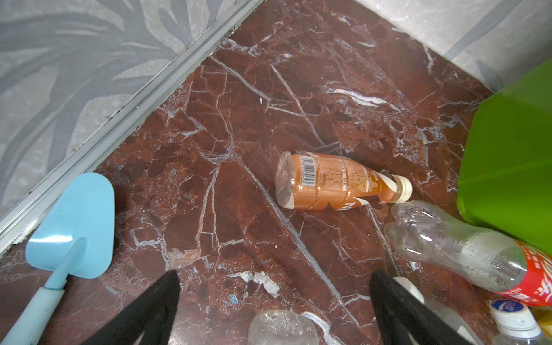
**Question:** Between the surface at (x=377, y=118) and the surface at (x=160, y=28), what's the distance? Use inches. Answer in JSON.
**Answer:** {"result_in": 13.5}

**Question:** which one is more distant the surface at (x=160, y=28) or the surface at (x=469, y=68)
Answer in JSON.
**Answer:** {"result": "surface at (x=469, y=68)"}

**Question:** Is the surface at (x=402, y=310) farther from the camera than the surface at (x=377, y=118)? Answer in JSON.
**Answer:** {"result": false}

**Question:** The surface at (x=70, y=37) is how far from the camera? Use inches. Answer in JSON.
**Answer:** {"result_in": 7.8}

**Question:** What depth does the camera see the surface at (x=356, y=318) at? Use inches. Answer in JSON.
**Answer:** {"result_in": 8.4}

